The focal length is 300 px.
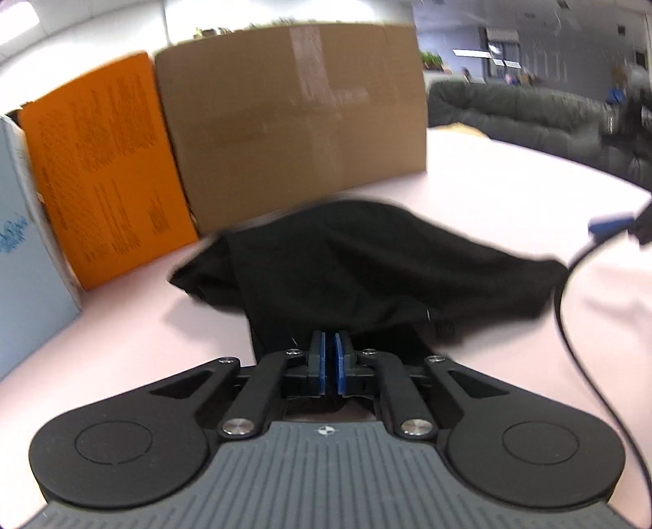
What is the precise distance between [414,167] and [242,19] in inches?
154.33

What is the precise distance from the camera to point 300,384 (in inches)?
3.90

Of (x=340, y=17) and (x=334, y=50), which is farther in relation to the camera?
(x=340, y=17)

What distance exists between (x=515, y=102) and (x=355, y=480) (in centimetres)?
193.0

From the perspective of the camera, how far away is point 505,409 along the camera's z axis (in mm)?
63

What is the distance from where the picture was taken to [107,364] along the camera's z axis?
0.783ft

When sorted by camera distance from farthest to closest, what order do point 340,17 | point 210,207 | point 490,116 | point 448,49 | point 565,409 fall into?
point 448,49 > point 340,17 > point 490,116 > point 210,207 > point 565,409

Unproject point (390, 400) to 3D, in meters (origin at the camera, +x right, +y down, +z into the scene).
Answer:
(0.017, 0.032, 0.073)

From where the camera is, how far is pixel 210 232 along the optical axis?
1.420 feet

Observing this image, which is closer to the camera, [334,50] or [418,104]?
[334,50]

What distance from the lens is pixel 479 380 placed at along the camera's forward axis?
82 mm

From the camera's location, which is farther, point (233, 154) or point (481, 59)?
point (481, 59)

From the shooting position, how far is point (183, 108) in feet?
1.077

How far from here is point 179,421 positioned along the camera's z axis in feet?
0.198

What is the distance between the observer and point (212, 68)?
0.318m

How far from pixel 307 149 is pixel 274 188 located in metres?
0.078

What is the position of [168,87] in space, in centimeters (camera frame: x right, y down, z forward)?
(-20.4, -24.4, 30.3)

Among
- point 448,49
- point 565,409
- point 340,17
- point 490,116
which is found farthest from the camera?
point 448,49

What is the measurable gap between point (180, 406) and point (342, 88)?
0.470 metres

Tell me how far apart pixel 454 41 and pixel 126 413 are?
19.729ft

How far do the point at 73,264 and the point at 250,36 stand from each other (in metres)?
0.406

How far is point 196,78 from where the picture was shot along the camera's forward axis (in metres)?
0.316

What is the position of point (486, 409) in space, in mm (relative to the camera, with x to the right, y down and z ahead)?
(41, 34, 64)
